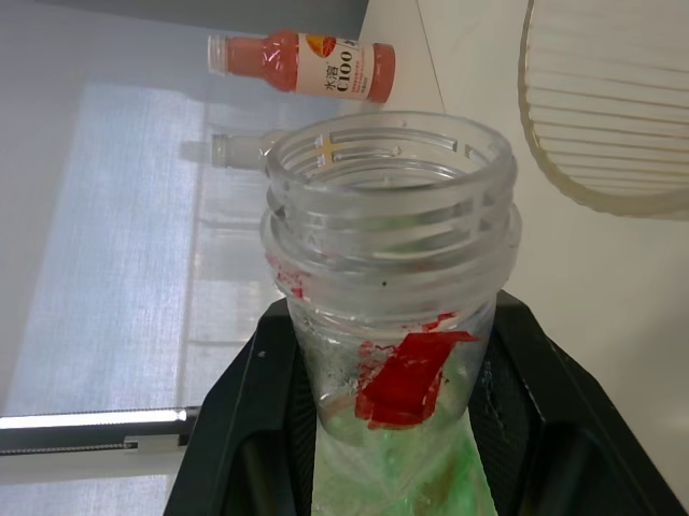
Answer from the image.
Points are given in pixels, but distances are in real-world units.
Prompt: How far off is the spot at pixel 66,330 from the spot at pixel 64,320? No need to be exact. Answer in a sentence.
Response: The distance from the spot at pixel 64,320 to the spot at pixel 66,330 is 17 millimeters.

Prompt: What's the depth to the spot at pixel 531,337? No need to be exact. Answer in a sentence.
Response: The z-distance from the camera to the spot at pixel 531,337 is 68 millimeters.

Prompt: Work out how far the spot at pixel 407,416 is from the camera's viewpoint. No need to be exact. Tell me briefly.
Response: The depth at the spot at pixel 407,416 is 63 millimeters.

Prompt: depth of the spot at pixel 137,284
No need to be exact. Answer in a sentence.
Response: In this image, the depth of the spot at pixel 137,284 is roughly 731 millimeters.

